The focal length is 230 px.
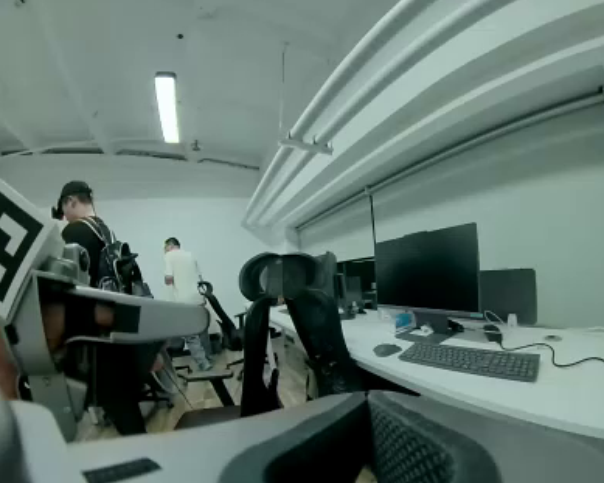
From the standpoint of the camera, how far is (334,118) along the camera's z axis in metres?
1.505

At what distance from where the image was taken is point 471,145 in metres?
1.120

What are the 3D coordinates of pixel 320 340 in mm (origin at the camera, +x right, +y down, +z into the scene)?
(64, 412, 927)

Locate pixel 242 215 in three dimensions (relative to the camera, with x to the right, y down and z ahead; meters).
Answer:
(-1.080, -0.487, 4.459)

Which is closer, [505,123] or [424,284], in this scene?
[424,284]

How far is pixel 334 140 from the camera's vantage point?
6.661ft

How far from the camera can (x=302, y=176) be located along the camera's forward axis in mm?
2685

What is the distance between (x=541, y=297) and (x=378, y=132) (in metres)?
1.472

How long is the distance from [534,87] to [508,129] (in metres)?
0.298

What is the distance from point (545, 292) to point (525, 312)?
0.284 meters

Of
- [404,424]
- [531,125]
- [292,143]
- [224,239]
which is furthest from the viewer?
[224,239]

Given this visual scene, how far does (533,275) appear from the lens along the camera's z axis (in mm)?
610

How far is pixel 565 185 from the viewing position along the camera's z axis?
2.111 feet

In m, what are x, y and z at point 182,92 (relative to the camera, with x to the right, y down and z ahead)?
(-1.546, -1.839, 2.740)

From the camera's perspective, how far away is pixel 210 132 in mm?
3651

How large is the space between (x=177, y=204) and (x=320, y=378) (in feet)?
13.236

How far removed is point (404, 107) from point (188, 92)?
2704 millimetres

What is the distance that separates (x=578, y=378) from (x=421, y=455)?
2.128 feet

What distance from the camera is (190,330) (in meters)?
0.153

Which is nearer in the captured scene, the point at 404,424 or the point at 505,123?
the point at 404,424

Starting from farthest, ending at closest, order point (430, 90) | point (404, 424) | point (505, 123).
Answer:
point (430, 90) → point (505, 123) → point (404, 424)

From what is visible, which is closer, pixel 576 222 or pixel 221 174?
pixel 576 222

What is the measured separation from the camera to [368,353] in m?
0.765
